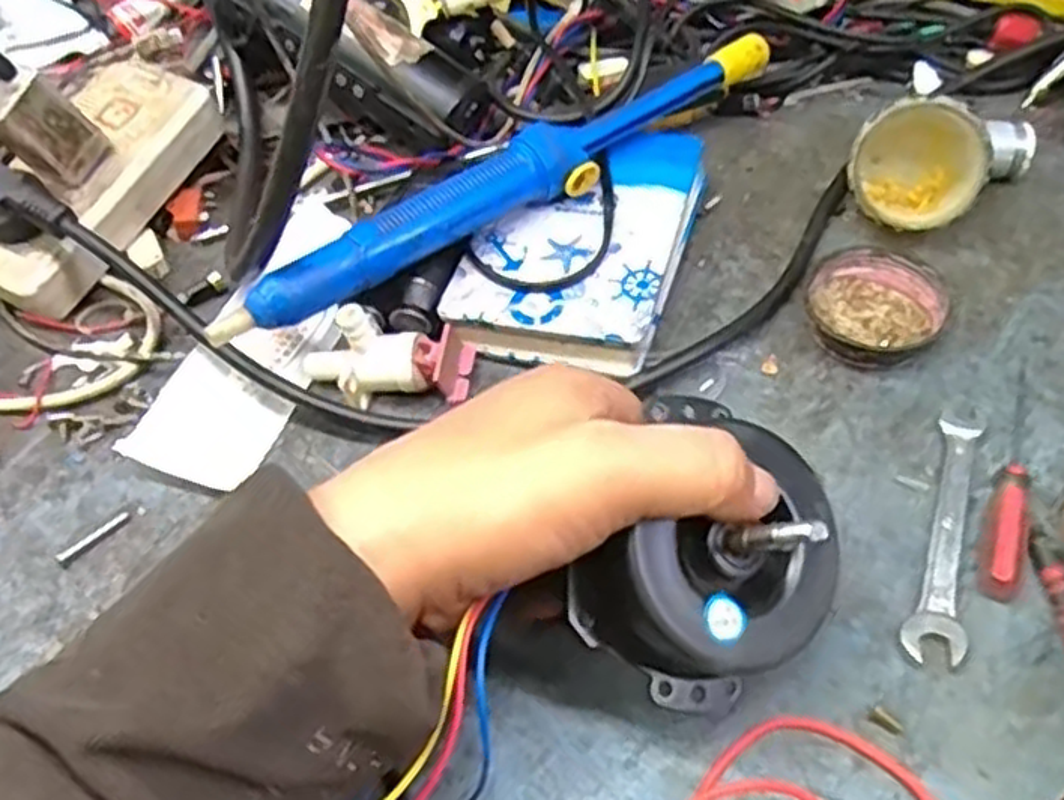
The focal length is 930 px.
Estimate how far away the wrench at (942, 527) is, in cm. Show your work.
Edges: (939, 419), (922, 664)
Actual span across the line of sight: about 9.5 cm
Span in pixels = sqrt((939 - 922)^2 + (664 - 419)^2) = 246 px
Distance from the camera = focal length * actual span / span in pixels = 930 * 9.5 / 246 = 35.9 cm
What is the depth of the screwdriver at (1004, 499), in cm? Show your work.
Edges: (1025, 367), (981, 592)
Actual span across the line of sight: about 9.2 cm
Span in pixels = sqrt((1025 - 981)^2 + (592 - 367)^2) = 229 px
Distance from the camera = focal length * actual span / span in pixels = 930 * 9.2 / 229 = 37.4 cm
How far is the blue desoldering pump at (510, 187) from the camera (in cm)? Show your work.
Edges: (242, 302), (768, 61)
Actual span across the line of sight: about 27.7 cm
Span in pixels = sqrt((768 - 242)^2 + (302 - 61)^2) = 579 px
Distance from the camera = focal length * actual span / span in pixels = 930 * 27.7 / 579 = 44.5 cm
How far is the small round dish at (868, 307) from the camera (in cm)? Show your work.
Edges: (805, 307), (950, 307)
Actual span across the line of sight: about 6.7 cm
Span in pixels = 950 - 805 = 145 px
Distance from the camera = focal length * actual span / span in pixels = 930 * 6.7 / 145 = 43.0 cm
